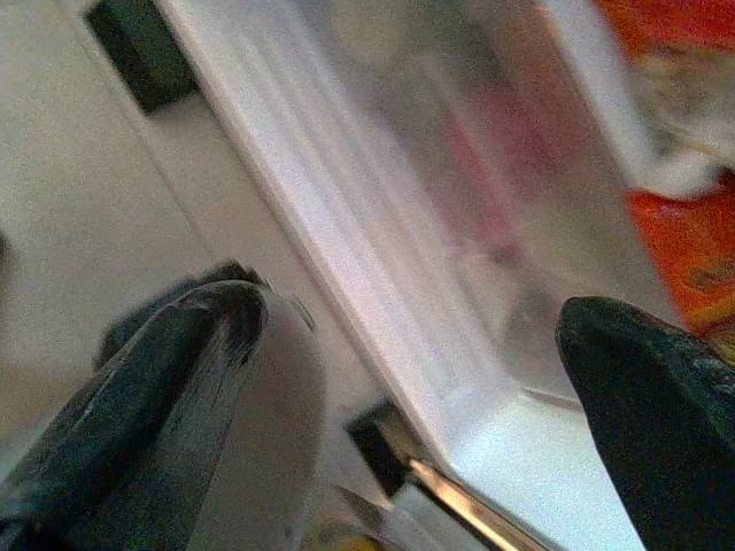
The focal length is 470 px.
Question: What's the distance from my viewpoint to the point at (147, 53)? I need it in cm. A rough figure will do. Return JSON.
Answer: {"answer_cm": 55}

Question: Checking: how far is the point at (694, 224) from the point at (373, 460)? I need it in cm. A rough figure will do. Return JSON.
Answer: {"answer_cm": 46}

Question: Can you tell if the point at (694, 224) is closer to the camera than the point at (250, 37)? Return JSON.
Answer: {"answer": true}

